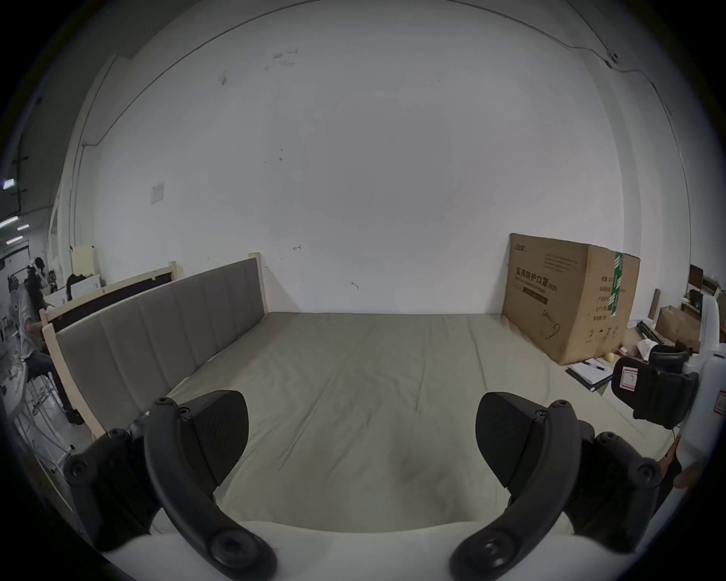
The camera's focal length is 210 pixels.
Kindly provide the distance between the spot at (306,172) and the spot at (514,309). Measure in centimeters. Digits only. 143.2
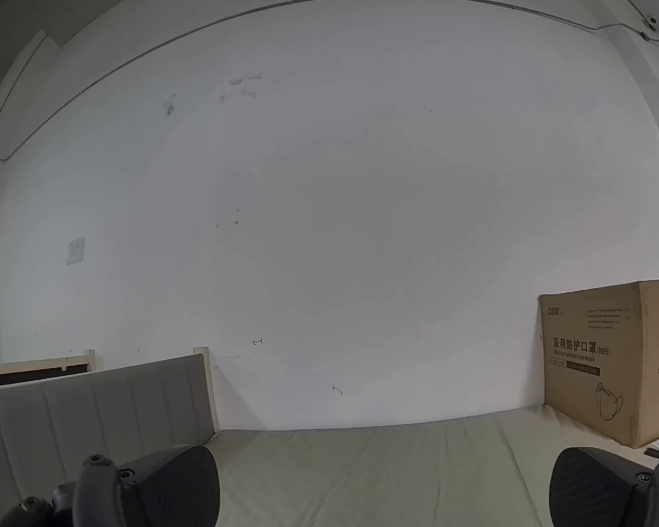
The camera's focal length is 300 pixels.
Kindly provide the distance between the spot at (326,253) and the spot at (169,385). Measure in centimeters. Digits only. 82.3
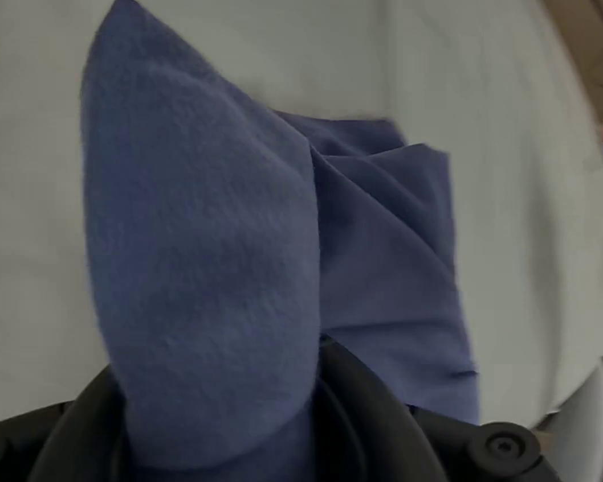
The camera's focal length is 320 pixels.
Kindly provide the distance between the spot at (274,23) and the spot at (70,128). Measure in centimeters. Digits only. 15.7
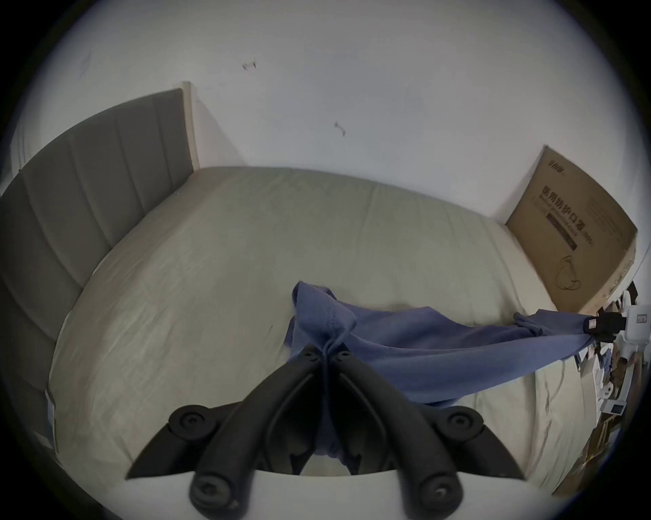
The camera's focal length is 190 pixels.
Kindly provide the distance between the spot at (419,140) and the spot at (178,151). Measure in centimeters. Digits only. 87.9
